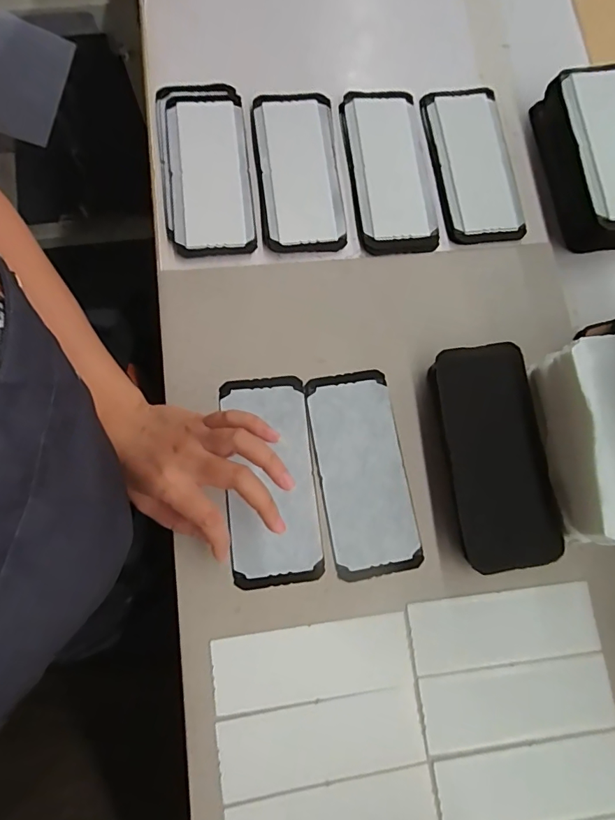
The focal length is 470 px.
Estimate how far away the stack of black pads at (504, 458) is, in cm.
38.6
